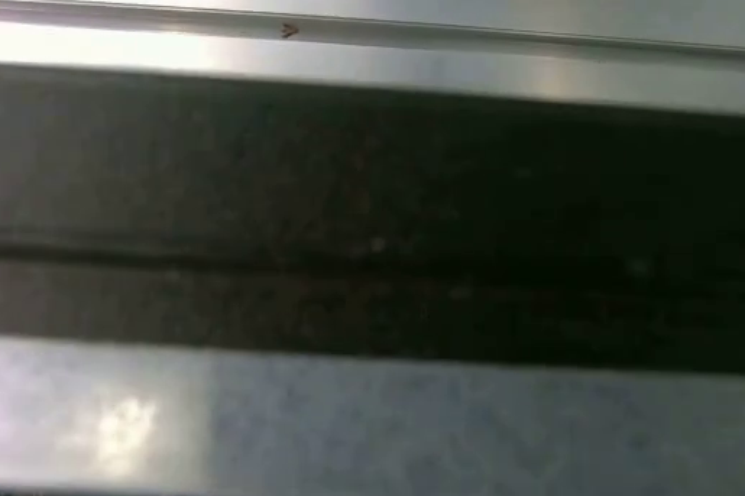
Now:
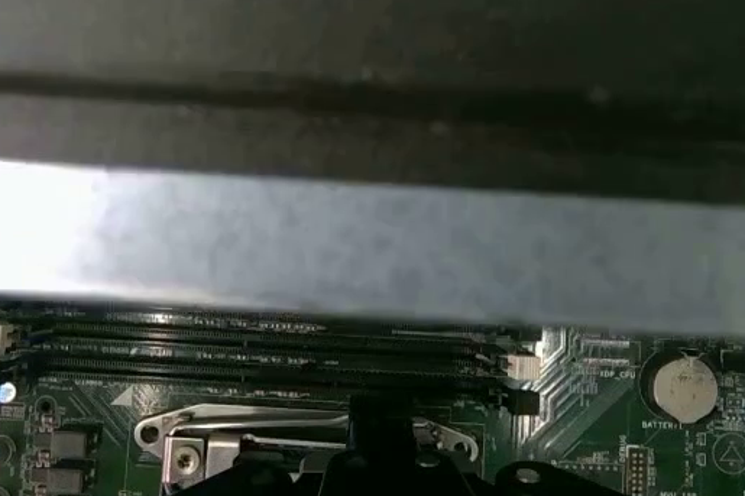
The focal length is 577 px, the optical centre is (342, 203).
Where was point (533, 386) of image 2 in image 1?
hidden
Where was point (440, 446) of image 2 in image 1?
hidden
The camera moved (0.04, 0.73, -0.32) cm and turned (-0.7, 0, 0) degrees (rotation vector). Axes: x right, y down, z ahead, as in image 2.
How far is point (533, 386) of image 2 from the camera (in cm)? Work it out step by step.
Match in image 1: hidden, so can't triangulate
Estimated depth ≈ 17.5 cm
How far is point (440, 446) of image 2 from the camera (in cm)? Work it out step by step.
Match in image 1: hidden, so can't triangulate
Estimated depth ≈ 16.9 cm
